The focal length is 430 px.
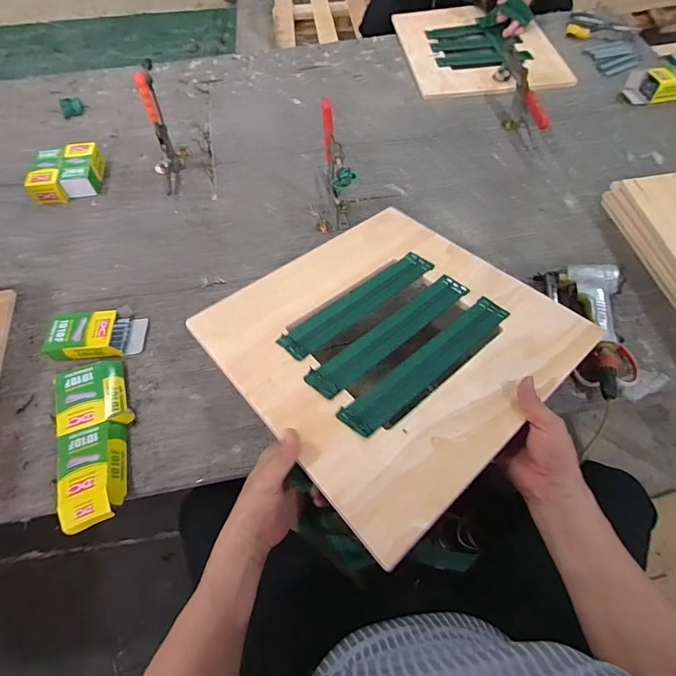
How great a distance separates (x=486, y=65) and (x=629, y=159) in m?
0.460

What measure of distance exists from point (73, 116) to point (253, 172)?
0.526 metres

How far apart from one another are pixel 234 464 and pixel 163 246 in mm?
488

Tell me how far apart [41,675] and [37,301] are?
822 mm

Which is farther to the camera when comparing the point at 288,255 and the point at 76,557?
the point at 76,557

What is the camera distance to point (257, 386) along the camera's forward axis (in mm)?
536

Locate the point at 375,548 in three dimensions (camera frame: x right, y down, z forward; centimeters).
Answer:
(3.7, 20.7, 42.3)

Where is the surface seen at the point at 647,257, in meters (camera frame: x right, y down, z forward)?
(0.568, -0.147, 0.789)

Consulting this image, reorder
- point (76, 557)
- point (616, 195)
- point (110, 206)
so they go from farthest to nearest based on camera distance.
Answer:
1. point (76, 557)
2. point (110, 206)
3. point (616, 195)

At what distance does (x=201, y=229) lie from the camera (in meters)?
0.902

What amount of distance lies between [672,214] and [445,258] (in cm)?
44.7

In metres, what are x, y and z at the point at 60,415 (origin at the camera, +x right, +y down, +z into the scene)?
(-0.430, 0.120, 0.666)

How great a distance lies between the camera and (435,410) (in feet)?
1.704

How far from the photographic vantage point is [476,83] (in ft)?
3.661

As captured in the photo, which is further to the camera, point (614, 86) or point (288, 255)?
point (614, 86)

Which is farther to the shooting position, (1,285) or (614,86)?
(614,86)

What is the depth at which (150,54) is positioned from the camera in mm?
2297

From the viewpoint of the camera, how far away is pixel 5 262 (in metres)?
0.863

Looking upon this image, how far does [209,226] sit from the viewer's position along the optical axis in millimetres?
906

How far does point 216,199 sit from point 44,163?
0.381 m

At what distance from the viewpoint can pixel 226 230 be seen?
2.941 feet

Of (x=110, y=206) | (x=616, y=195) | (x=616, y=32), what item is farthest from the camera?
(x=616, y=32)

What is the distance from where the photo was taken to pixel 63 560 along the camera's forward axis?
1.076m
